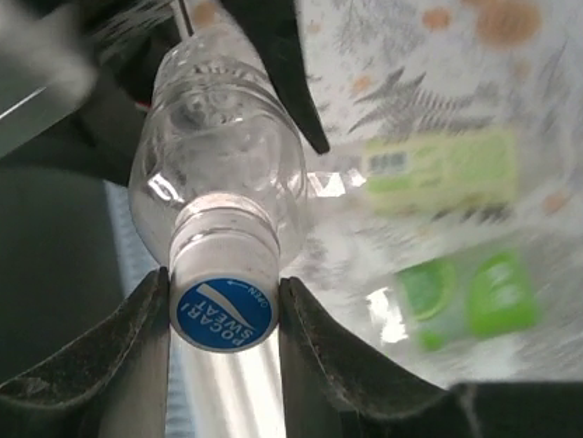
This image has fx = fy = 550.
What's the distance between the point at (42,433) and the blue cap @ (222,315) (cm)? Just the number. 10.1
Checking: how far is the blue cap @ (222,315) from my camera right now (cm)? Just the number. 13.2
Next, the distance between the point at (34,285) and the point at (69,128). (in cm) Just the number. 43.7
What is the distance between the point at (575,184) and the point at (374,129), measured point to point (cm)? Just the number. 15.2
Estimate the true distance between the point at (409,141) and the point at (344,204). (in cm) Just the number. 9.0
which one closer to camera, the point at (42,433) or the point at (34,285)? point at (42,433)
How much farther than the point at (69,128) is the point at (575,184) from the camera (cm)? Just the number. 24.0
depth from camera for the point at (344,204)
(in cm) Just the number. 46.0
